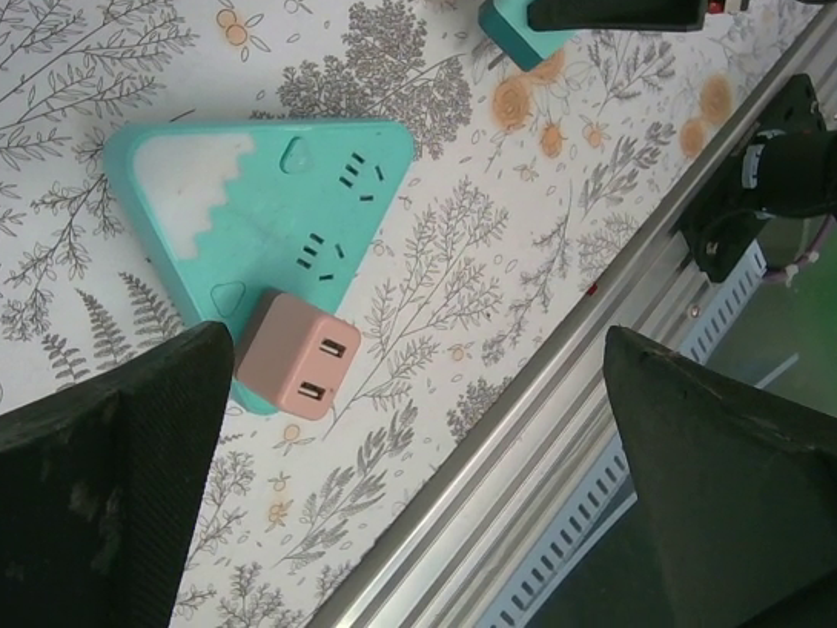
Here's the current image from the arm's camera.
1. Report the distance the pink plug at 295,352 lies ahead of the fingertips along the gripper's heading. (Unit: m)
Approx. 0.037 meters.
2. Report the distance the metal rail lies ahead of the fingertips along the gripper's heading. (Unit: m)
Approx. 0.019 meters.
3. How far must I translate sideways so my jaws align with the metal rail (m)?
0.023 meters to the right.
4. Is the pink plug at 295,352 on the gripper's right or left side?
Left.
